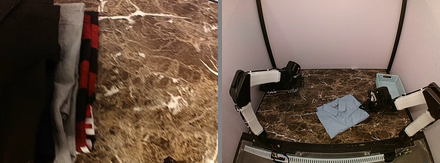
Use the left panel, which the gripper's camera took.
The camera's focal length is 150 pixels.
* **the grey garment at x=67, y=72 range from camera:** 0.17m
* **3D distance between the grey garment at x=67, y=72 and the black shirt at x=4, y=80:** 0.07m
* **est. distance the point at x=43, y=8 to the point at x=118, y=82:** 0.14m
* **the black shirt at x=4, y=80 distance from lens:** 0.13m
* **Euclidean the point at x=159, y=127–the point at x=185, y=124:** 0.04m
* **the point at x=159, y=127 depth beyond the point at x=43, y=8:** 0.03m
* **lens-to-point at x=82, y=33 distance:** 0.20m
* **the point at x=189, y=157 to the point at x=82, y=33 dist:** 0.23m
